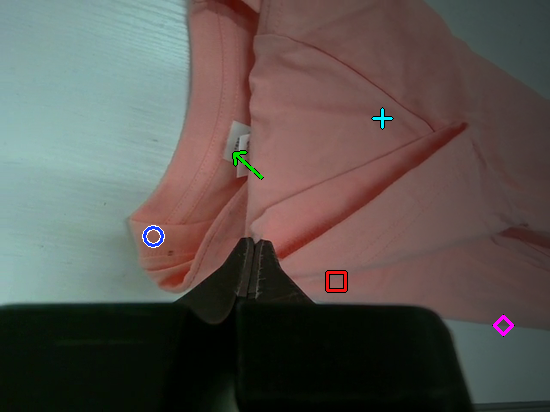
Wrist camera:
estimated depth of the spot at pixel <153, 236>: 0.211 m
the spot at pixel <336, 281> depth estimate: 0.265 m
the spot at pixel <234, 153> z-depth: 0.217 m
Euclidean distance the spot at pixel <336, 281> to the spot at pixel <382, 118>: 0.129 m
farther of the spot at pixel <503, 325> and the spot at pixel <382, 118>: the spot at pixel <503, 325>
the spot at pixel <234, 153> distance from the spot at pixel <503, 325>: 0.345 m
